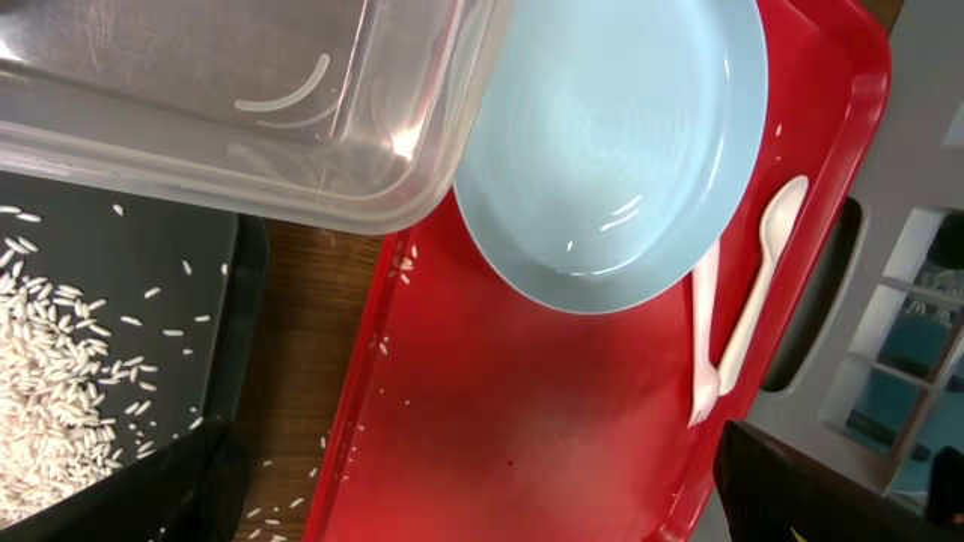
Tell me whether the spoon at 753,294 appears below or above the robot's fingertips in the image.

above

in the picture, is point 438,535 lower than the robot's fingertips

yes

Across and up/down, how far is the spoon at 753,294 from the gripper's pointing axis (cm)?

right: 18.2 centimetres; down: 8.5 centimetres

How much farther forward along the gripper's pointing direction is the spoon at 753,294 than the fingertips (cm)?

21.7 centimetres

